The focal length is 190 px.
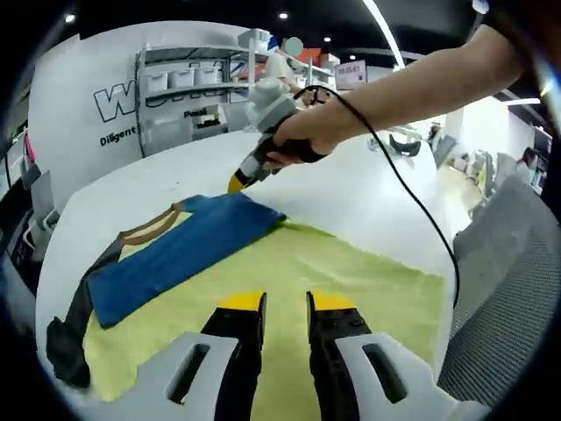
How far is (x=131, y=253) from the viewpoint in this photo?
197 mm

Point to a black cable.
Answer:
[422, 207]

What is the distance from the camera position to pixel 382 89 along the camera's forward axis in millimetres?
141

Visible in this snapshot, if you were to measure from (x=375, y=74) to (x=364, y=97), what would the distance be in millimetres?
6299

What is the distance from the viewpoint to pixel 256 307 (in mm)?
89

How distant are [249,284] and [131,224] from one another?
27.5cm

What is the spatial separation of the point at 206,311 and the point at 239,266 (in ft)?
0.223

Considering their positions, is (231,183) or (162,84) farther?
(162,84)

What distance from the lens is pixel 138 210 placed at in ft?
1.023

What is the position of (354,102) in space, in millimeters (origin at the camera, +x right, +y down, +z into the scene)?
(74, -115, 164)

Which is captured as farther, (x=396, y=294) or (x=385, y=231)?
(x=385, y=231)

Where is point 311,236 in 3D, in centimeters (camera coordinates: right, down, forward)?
(3.6, 3.6, 24.9)

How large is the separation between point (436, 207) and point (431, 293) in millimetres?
256

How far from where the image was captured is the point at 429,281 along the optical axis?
6.51 inches

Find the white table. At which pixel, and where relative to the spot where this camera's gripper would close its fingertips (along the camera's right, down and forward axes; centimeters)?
(351,189), offset (14.3, -9.5, 25.2)

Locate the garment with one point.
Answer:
(180,250)

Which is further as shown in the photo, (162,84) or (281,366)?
(162,84)

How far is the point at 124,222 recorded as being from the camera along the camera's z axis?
0.272 meters

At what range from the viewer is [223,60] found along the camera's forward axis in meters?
2.215

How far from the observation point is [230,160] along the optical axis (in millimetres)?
560
